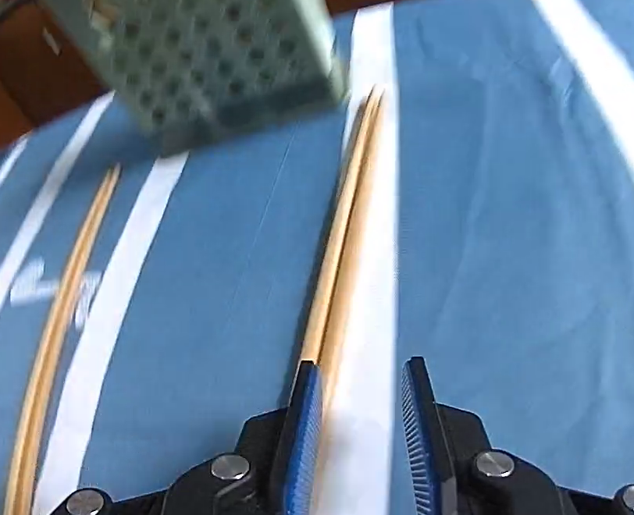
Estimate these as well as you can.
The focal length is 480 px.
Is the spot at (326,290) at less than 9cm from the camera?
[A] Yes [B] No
B
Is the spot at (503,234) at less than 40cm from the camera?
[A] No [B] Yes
B
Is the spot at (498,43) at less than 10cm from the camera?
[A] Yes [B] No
B
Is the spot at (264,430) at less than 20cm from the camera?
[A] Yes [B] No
A
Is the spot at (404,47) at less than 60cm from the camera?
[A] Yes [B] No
A
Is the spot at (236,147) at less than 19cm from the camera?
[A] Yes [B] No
B
